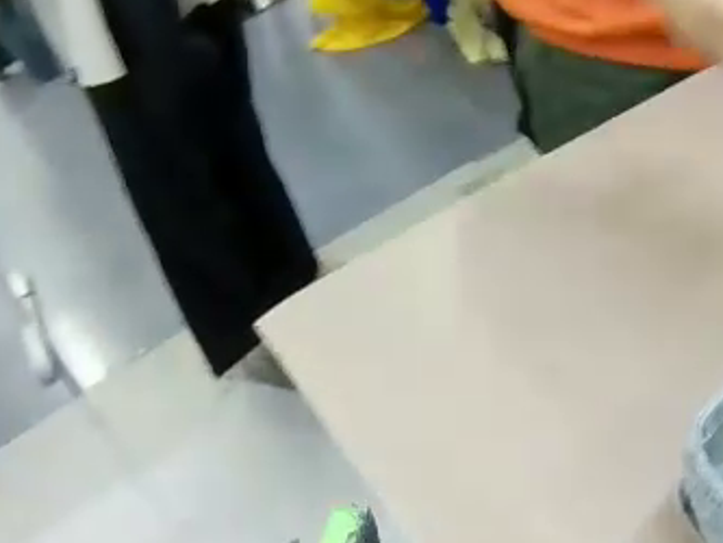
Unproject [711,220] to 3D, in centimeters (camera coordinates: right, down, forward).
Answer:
(27.5, -4.2, 57.8)

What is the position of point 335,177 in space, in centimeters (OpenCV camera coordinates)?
(-7.4, -26.0, 216.1)

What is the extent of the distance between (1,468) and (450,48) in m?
1.845

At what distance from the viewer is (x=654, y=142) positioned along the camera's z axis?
66.4 centimetres

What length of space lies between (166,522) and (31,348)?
0.743 metres

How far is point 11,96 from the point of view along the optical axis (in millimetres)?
3320

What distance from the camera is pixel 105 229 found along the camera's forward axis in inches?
93.68

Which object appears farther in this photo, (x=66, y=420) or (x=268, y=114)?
(x=268, y=114)

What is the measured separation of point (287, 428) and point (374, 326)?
3.676 ft

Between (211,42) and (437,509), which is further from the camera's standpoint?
(211,42)

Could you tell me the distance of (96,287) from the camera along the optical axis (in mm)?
2183

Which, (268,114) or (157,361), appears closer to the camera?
(157,361)

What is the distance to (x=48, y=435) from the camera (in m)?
1.818

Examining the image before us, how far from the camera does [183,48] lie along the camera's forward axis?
3.808 ft

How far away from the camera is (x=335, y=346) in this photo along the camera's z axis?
1.905ft

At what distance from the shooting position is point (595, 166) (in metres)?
0.658

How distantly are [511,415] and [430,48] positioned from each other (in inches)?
87.36

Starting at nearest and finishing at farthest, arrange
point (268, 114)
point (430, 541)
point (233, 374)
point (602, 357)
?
point (430, 541) → point (602, 357) → point (233, 374) → point (268, 114)

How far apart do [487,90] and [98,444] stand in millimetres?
1478

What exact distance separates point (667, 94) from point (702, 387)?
350 mm

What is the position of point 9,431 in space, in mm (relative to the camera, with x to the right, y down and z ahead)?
(-915, 397, 1866)

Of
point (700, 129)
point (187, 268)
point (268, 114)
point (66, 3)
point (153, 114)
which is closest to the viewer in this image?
point (700, 129)

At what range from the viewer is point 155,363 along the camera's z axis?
1.902 metres
